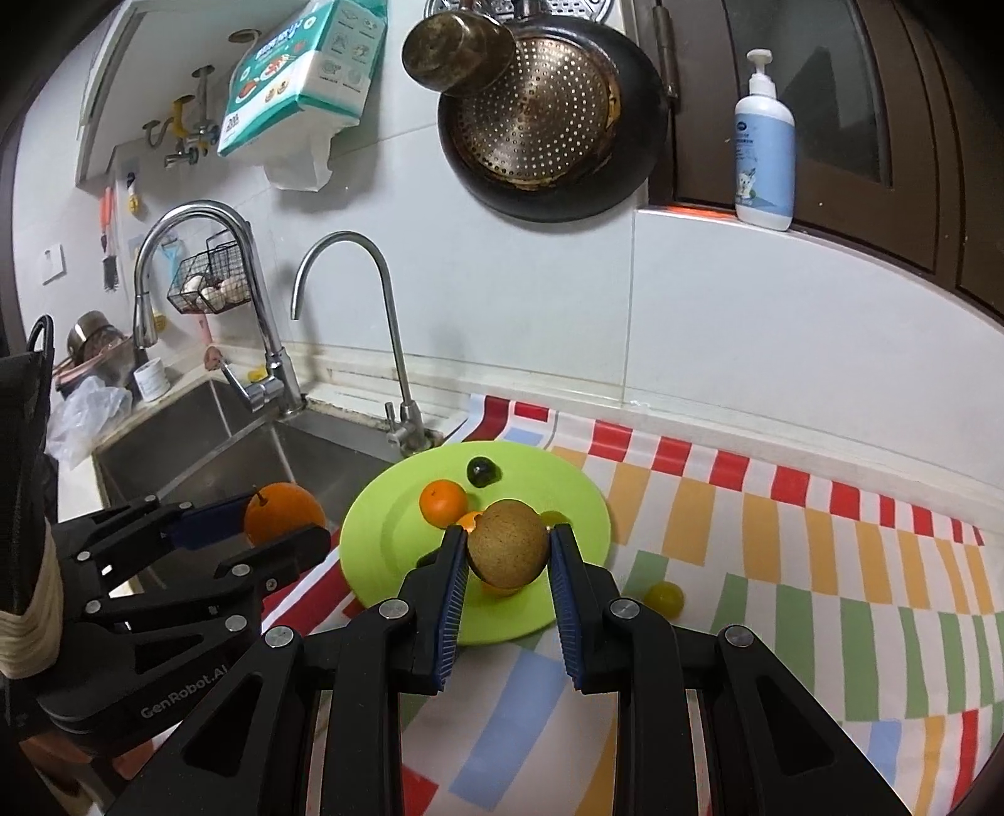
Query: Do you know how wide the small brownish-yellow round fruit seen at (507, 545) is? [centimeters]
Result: 2.5 centimeters.
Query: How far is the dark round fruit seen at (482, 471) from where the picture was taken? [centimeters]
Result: 35.0 centimeters.
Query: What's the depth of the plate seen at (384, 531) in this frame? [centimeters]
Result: 30.9 centimeters.
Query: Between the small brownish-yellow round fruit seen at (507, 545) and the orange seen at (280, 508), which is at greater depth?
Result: The orange.
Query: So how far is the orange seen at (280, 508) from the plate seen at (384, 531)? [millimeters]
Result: 153 millimeters.
